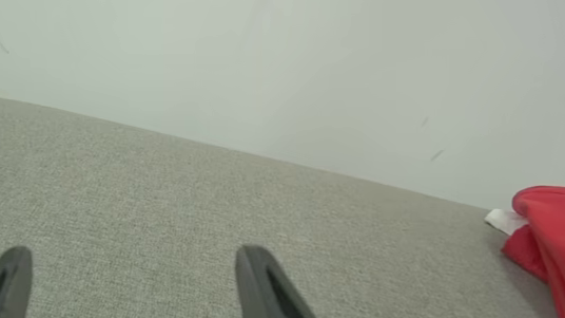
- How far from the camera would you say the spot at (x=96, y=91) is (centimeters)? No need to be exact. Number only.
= 62
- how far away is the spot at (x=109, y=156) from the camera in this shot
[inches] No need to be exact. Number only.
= 15
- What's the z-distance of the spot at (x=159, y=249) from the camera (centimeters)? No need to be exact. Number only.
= 29
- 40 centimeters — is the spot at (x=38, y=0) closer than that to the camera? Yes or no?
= no
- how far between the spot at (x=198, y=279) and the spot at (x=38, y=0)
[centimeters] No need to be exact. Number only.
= 46
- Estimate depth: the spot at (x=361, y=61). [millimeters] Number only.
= 650
